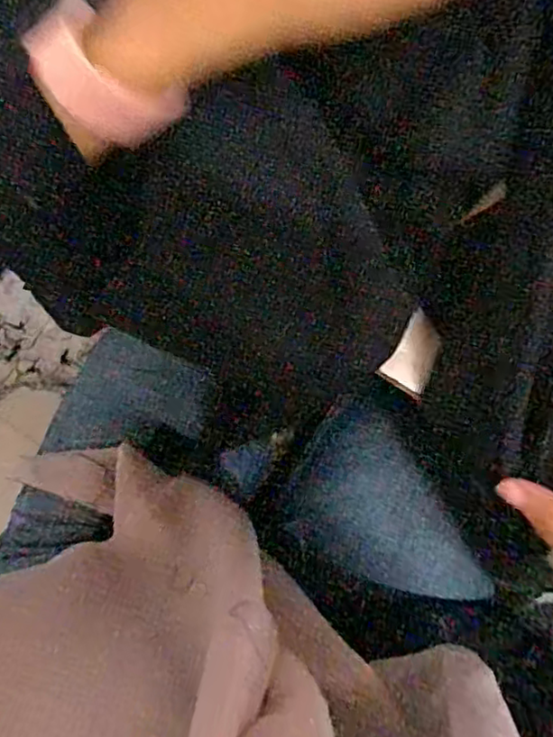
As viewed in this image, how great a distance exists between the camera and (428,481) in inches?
19.54

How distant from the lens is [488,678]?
0.338 meters

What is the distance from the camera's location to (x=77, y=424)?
1.661 ft

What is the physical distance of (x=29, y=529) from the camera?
0.474 metres

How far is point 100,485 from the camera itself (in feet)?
1.529

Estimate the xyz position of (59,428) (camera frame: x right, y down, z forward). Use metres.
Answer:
(-0.179, 0.044, 0.516)

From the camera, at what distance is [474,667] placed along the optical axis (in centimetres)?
34.3

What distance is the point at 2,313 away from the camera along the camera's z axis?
107.4 centimetres

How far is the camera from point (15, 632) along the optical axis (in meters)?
0.236

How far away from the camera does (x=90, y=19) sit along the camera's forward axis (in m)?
0.184
